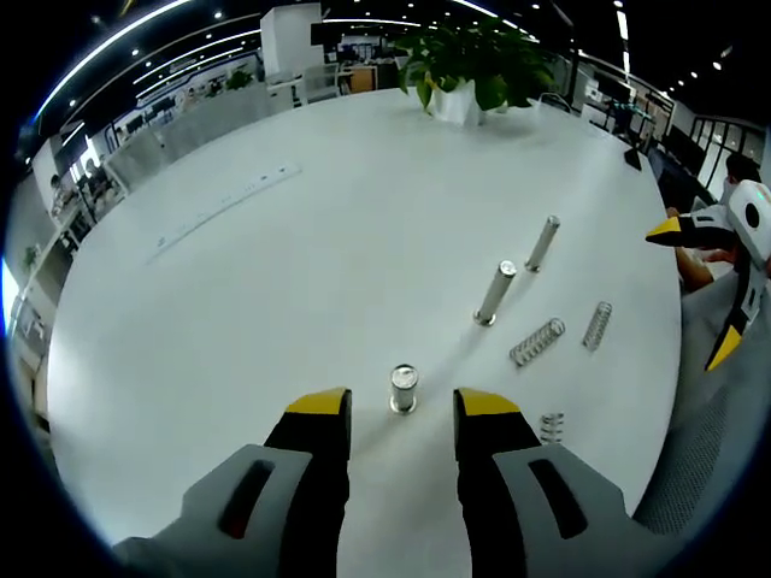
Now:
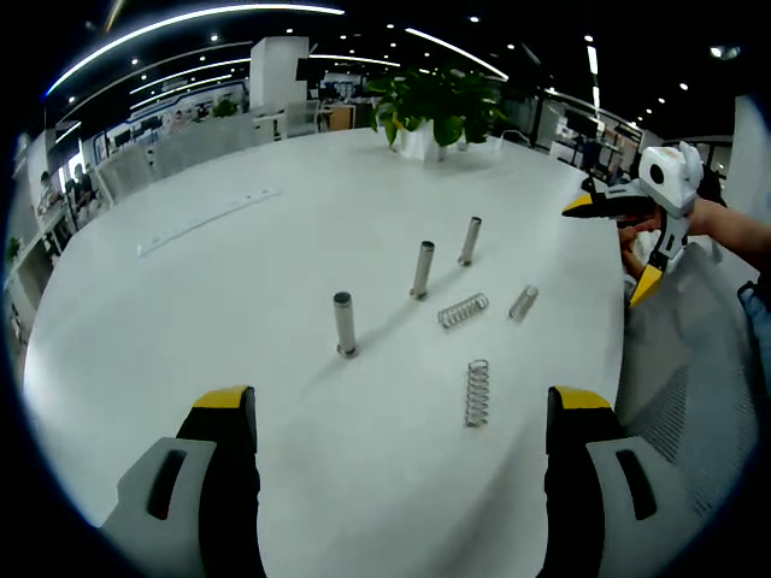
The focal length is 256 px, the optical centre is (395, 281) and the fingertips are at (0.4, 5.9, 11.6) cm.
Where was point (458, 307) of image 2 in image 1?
[532, 340]
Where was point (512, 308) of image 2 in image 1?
[586, 334]
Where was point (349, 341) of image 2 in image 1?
[407, 402]
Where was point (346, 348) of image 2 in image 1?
[402, 407]
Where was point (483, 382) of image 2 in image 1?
[557, 435]
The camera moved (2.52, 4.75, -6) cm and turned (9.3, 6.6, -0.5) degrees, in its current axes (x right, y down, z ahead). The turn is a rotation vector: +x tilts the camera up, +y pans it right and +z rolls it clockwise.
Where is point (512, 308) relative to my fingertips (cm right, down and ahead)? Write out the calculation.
Same point in image 1: (586, 334)
Lens distortion: too large to triangulate
Depth by eye: about 23.4 cm
Right of the camera: about 11.6 cm
Down from the camera: about 2.7 cm
From the fingertips = (right, down, depth) - fingertips = (11.6, 2.7, 23.4) - (0.4, 5.9, 11.6) = (11.2, -3.2, 11.8) cm
Would the fingertips close on that exact spot? no
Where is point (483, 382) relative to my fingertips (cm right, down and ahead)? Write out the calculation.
Same point in image 1: (557, 435)
Lens distortion: too large to triangulate
Depth by eye: about 18.2 cm
Right of the camera: about 6.9 cm
Down from the camera: about 7.9 cm
From the fingertips = (right, down, depth) - fingertips = (6.9, 7.9, 18.2) - (0.4, 5.9, 11.6) = (6.5, 2.0, 6.6) cm
Would the fingertips close on that exact spot? no
